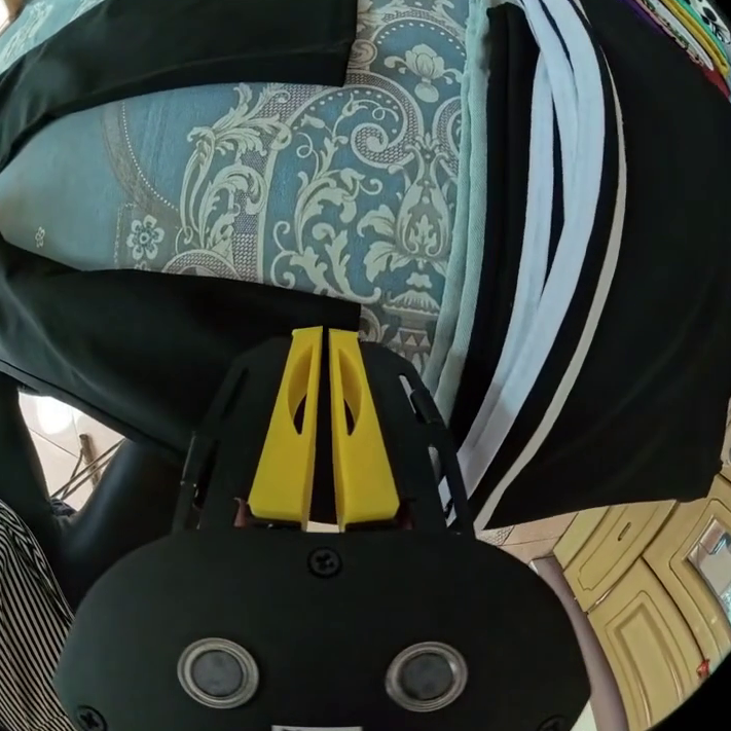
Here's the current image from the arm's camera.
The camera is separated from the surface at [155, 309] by 6.6 in.
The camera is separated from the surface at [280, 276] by 6.9 in.
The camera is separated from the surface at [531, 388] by 4.1 in.
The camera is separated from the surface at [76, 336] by 6.6 in.
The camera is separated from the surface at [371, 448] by 3.0 in.
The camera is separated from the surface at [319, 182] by 6.3 in.
